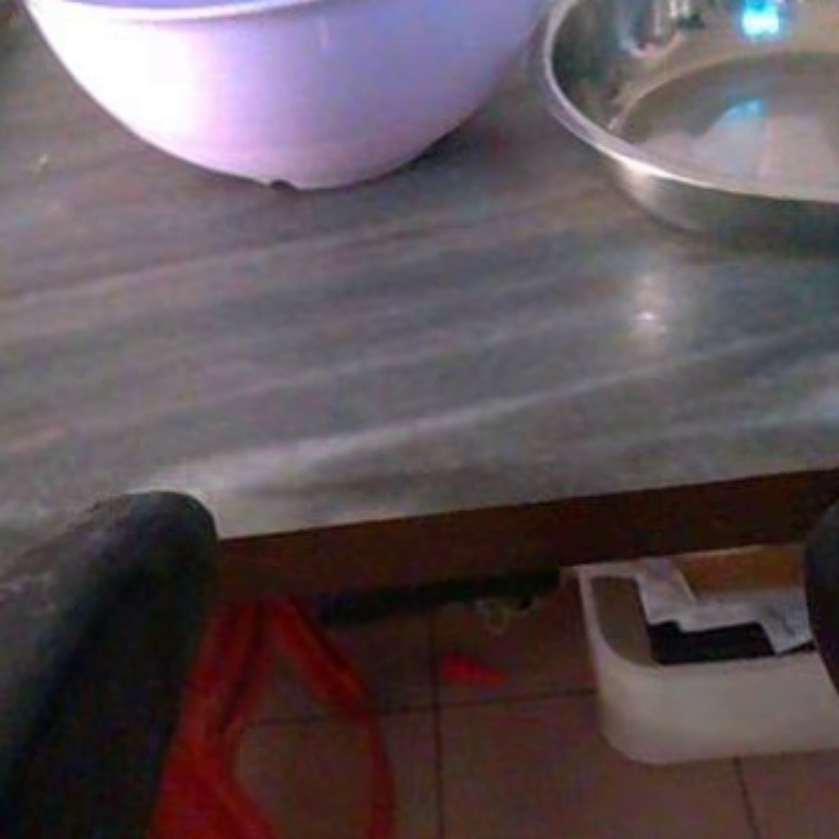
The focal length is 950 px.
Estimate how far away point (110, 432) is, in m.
0.201
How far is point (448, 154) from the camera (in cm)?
25.6
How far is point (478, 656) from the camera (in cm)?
95.5
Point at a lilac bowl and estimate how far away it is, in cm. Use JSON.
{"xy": [287, 43], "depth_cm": 19.2}
